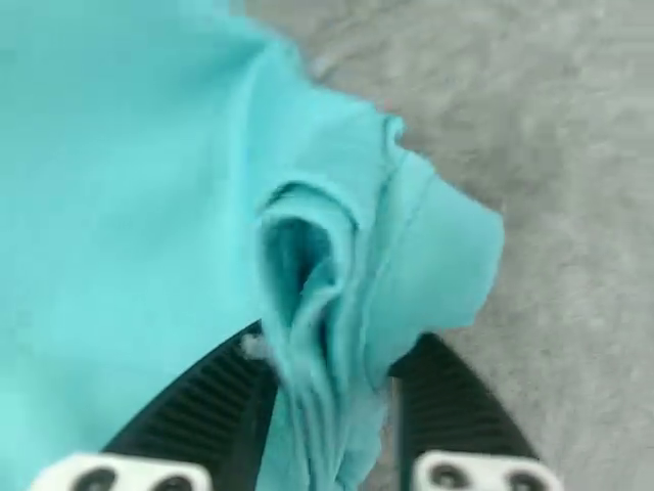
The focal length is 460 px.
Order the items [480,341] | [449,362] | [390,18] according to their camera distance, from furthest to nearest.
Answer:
[480,341], [390,18], [449,362]

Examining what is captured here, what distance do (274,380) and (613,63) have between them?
0.153 m

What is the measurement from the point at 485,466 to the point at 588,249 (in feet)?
0.455

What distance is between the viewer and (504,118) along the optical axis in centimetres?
15.6

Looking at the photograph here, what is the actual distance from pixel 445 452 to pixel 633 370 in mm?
185

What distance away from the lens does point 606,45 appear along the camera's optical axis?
15.5 centimetres

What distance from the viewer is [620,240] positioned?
188 millimetres

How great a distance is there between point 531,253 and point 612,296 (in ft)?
0.165

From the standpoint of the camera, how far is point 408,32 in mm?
137

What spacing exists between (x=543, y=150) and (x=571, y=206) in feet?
0.090

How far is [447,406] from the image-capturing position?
0.307 feet

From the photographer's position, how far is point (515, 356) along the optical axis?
0.196 metres

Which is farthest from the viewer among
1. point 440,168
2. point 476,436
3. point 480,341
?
point 480,341

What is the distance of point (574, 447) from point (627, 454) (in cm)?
4.0

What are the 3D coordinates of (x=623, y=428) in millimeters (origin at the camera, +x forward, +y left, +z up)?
(232, -144, -92)

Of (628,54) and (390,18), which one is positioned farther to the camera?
(628,54)

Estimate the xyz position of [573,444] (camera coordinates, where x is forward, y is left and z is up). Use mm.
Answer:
(226, -116, -97)

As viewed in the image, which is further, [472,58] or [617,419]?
[617,419]

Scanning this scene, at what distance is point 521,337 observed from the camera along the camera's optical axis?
0.193 m

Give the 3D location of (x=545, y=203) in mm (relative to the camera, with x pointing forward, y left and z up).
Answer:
(172, -78, 16)

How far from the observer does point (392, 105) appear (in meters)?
0.144

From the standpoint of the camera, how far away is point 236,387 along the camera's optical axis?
100 mm
